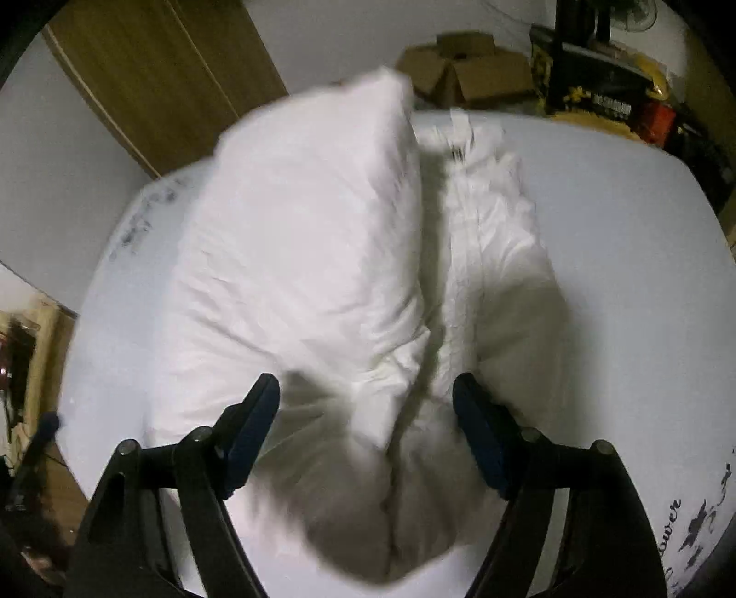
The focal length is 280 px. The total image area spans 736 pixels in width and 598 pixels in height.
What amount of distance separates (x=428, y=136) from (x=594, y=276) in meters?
0.255

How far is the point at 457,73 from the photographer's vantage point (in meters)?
0.773

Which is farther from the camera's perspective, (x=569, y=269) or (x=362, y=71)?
(x=362, y=71)

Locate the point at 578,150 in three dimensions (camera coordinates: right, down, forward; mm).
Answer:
(288, -203, 249)

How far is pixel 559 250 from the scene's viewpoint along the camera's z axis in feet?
0.694

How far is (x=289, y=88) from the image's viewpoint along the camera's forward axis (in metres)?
1.234

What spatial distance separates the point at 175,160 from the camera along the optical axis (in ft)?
2.456

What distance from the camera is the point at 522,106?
0.916m

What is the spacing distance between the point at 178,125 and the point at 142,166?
0.223 m

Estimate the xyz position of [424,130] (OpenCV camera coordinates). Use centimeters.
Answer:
(8.2, -23.0, 31.9)

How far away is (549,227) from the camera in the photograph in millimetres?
222

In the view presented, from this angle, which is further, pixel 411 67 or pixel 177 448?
pixel 411 67

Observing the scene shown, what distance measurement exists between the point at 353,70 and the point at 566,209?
63.82 inches

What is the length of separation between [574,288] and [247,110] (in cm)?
140.6

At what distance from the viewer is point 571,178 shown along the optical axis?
235mm

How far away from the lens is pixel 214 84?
2.572 ft

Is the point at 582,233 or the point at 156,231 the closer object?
the point at 582,233
